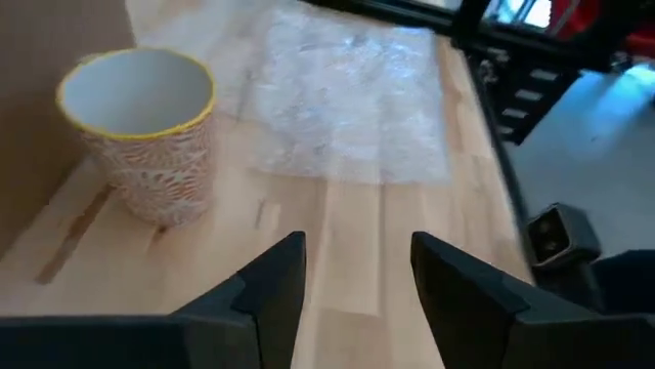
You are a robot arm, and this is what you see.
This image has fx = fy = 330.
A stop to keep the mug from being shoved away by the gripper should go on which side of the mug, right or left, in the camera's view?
Left

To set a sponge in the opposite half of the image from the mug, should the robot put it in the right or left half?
Right

